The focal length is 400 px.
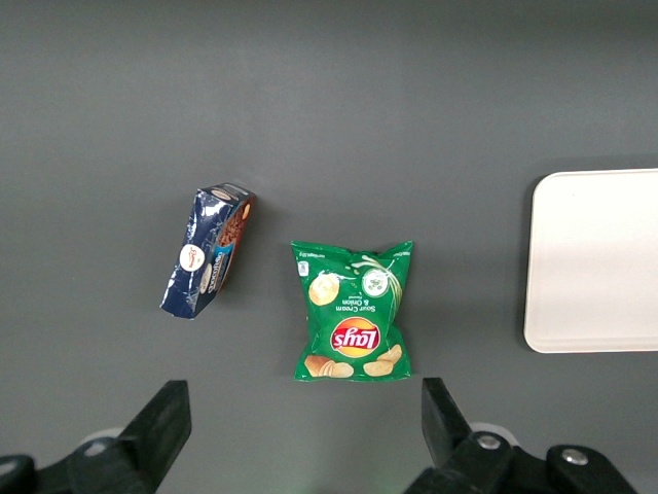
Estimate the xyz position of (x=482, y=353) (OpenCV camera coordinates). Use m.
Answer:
(0.226, 0.151, 0.595)

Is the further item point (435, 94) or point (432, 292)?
point (432, 292)

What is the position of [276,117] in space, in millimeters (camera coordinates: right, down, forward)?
(-74, -177, 525)

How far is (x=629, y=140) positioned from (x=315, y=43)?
1.423 feet

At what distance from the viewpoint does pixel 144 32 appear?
19.77 inches

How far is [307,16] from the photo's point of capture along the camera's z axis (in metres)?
0.498

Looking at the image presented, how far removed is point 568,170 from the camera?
536mm

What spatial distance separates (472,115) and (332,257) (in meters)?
0.261

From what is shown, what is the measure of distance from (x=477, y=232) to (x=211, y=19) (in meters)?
0.446

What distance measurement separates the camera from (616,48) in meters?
0.505

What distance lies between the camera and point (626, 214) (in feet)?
1.784

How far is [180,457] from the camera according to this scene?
0.653m

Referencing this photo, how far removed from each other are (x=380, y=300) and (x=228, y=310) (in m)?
0.226

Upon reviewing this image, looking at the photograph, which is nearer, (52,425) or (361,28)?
(361,28)

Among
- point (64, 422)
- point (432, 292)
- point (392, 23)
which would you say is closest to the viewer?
point (392, 23)

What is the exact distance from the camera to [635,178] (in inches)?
21.02

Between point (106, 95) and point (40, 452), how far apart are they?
0.573 meters

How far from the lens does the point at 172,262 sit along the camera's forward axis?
563mm

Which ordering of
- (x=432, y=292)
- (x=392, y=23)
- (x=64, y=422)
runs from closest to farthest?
(x=392, y=23), (x=432, y=292), (x=64, y=422)

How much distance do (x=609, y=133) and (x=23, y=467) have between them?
2.136 ft

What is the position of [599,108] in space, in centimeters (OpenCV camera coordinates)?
(35.2, -18.9, 52.0)

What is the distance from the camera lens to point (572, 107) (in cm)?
52.0

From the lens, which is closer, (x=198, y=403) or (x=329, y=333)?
(x=329, y=333)
